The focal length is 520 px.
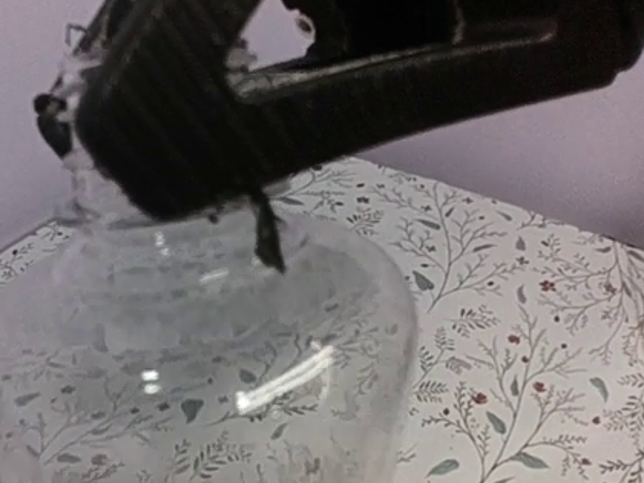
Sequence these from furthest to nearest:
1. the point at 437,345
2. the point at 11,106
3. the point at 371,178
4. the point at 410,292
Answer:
the point at 371,178
the point at 11,106
the point at 410,292
the point at 437,345

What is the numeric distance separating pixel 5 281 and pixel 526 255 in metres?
0.581

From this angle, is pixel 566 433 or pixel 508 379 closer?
pixel 566 433

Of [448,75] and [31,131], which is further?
[31,131]

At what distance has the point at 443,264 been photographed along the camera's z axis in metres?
0.537

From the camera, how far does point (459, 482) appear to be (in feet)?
1.072

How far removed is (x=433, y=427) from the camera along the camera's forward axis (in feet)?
1.207

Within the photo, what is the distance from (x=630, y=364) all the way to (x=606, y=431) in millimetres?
91

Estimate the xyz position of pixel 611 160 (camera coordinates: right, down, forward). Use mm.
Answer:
(377, -109, 609)

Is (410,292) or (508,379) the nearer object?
(508,379)

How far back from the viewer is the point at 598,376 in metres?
0.406

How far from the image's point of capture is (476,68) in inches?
2.66

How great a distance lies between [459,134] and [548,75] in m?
0.652

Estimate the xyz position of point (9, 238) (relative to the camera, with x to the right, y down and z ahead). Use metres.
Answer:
(-0.399, -0.010, 0.590)

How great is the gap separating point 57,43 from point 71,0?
60 mm

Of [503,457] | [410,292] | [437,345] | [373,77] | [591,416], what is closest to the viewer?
[373,77]

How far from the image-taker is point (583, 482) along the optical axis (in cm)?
32.1

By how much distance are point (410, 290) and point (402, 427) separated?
16.1cm

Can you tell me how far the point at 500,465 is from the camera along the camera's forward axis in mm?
337

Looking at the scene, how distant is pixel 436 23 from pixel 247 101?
4.0 cm

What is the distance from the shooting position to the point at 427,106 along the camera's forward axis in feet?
0.220

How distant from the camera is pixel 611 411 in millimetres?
372

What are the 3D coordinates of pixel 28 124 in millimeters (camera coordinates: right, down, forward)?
(-362, -153, 573)
